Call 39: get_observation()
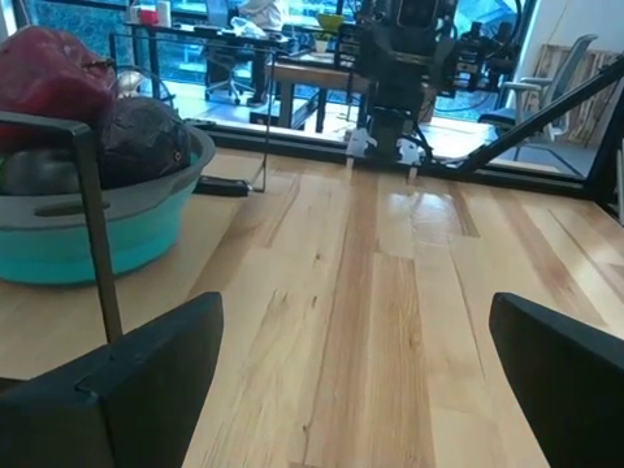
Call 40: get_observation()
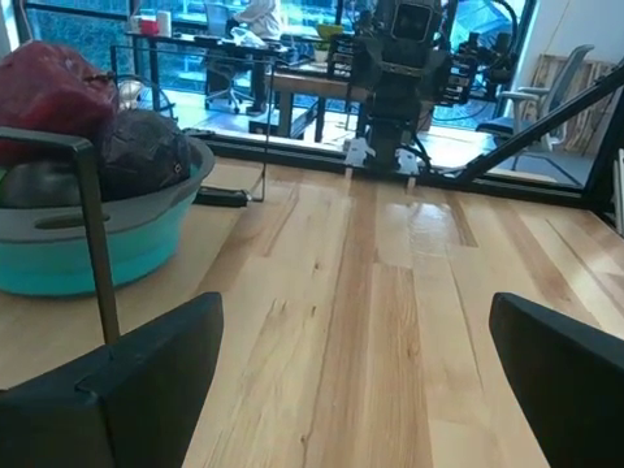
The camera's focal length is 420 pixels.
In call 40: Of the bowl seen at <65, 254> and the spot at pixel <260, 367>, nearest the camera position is the bowl seen at <65, 254>.
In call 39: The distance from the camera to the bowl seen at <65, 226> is 8.4 in.
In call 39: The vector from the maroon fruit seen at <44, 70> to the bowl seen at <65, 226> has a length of 3.8 in.
